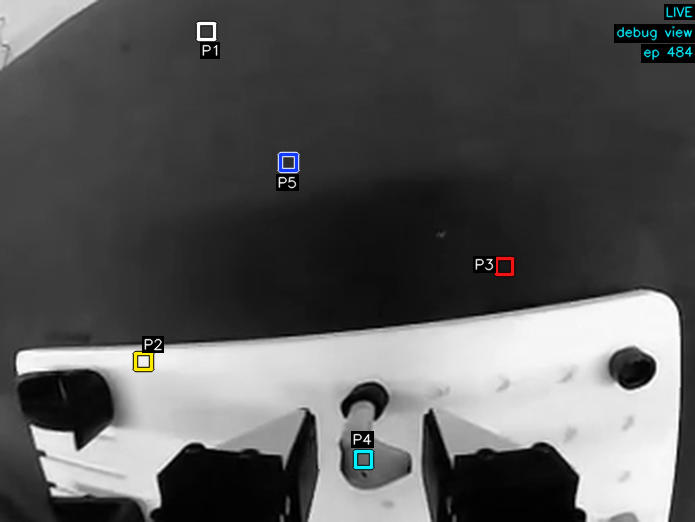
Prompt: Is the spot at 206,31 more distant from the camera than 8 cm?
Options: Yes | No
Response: Yes

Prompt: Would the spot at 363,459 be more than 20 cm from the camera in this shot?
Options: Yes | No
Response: No

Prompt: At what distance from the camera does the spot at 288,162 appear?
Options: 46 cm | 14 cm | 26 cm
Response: 14 cm

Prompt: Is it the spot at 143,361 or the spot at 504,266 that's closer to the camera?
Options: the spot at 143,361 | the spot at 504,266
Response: the spot at 504,266

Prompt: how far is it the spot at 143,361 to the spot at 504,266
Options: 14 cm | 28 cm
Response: 14 cm

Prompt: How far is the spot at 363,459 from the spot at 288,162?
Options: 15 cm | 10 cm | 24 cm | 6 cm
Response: 10 cm

